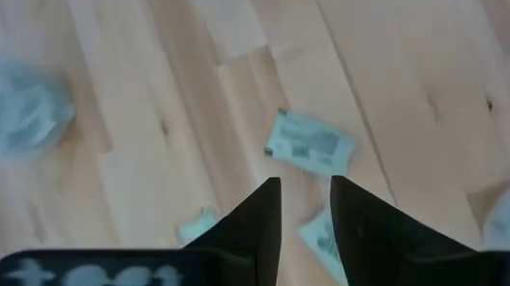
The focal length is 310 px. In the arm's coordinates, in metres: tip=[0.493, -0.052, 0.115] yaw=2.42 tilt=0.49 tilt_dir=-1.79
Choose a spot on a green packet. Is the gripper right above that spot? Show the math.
Green packet: pixel (307, 143)
Where the gripper would land: (335, 175)
Gap right in the image ~ -0.018 m
Gap up in the image ~ 0.022 m
Image right, in the arm's axes = (cos(yaw), sin(yaw)) = (cos(2.42), sin(2.42)) = (-0.751, 0.661)
Image up, in the arm's axes = (-sin(yaw), cos(yaw)) = (-0.661, -0.751)
Move = gap right * image right + gap up * image up = -0.018 * (-0.751, 0.661) + 0.022 * (-0.661, -0.751) = (-0.001, -0.028) m
Goal = tip + move = (0.493, -0.052) + (-0.001, -0.028) = (0.492, -0.080) m
Distance to move = sqrt((-0.001)**2 + (-0.028)**2) = 0.028 m
Lined up (within 0.02 m)? 0.028 >= 0.02, so no
